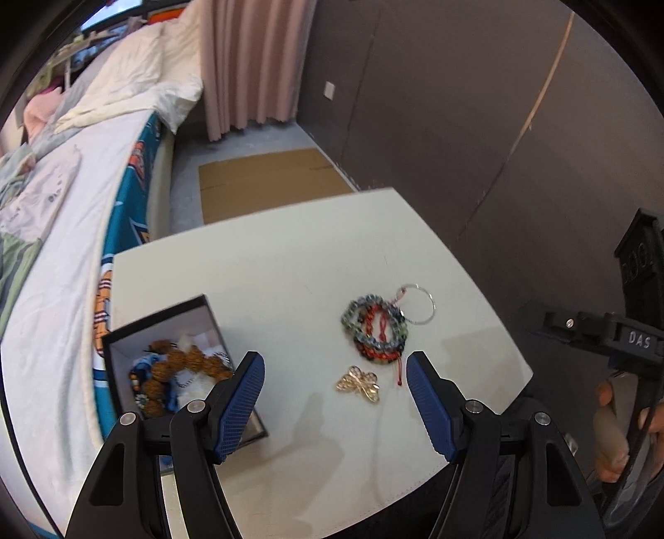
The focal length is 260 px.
<question>How much distance lies between the spot at column 453, row 193 and the spot at column 342, row 360, point to point?
[A] 6.0 inches
[B] 26.4 inches
[C] 16.1 inches
[D] 9.8 inches</question>
<answer>[B] 26.4 inches</answer>
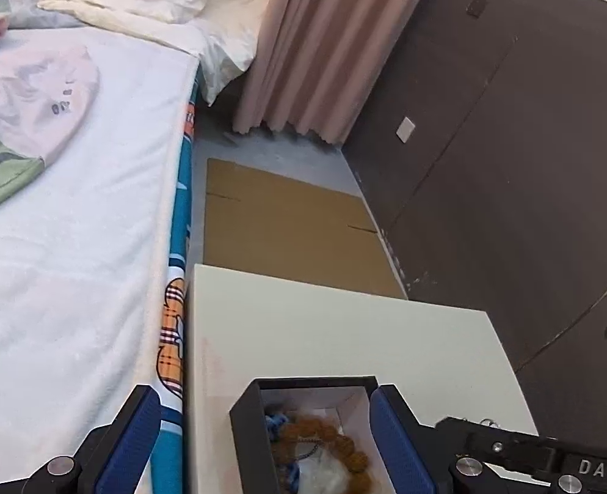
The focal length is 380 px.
<question>How much distance lies between the spot at column 248, row 7 and the spot at column 210, row 52, point to point?
[A] 37.7 inches
[B] 22.7 inches</question>
<answer>[B] 22.7 inches</answer>
